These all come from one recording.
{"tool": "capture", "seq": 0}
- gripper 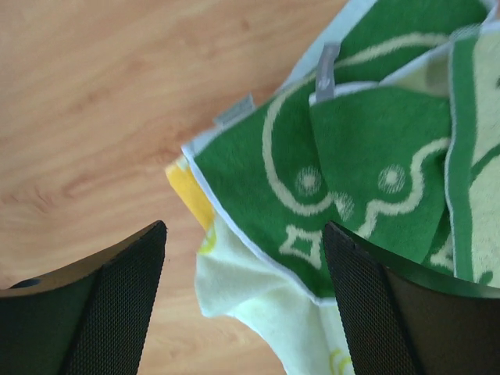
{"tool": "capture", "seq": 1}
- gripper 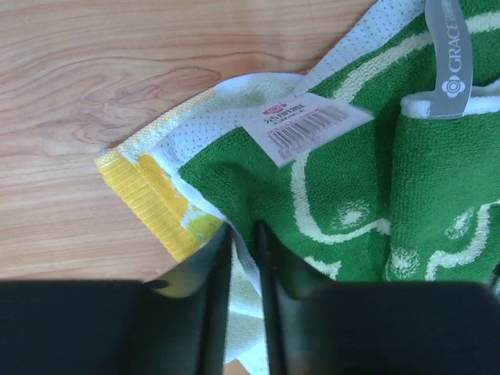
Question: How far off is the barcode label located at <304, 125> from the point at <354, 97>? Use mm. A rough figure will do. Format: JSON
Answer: {"answer_mm": 32}

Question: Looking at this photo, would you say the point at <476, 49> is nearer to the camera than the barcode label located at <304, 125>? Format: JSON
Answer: {"answer": false}

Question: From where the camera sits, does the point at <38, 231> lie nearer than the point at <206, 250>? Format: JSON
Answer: {"answer": false}

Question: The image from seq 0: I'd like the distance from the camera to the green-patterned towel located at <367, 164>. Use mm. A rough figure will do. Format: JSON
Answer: {"answer_mm": 204}

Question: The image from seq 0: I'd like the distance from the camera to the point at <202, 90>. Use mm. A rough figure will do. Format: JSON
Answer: {"answer_mm": 271}

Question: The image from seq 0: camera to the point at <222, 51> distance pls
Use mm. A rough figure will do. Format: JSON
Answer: {"answer_mm": 261}

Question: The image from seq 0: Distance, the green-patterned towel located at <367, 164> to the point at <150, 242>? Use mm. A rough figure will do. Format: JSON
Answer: {"answer_mm": 151}

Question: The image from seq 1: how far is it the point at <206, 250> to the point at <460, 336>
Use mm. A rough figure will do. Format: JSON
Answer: {"answer_mm": 81}

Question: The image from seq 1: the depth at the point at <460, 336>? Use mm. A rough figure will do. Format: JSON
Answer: {"answer_mm": 30}

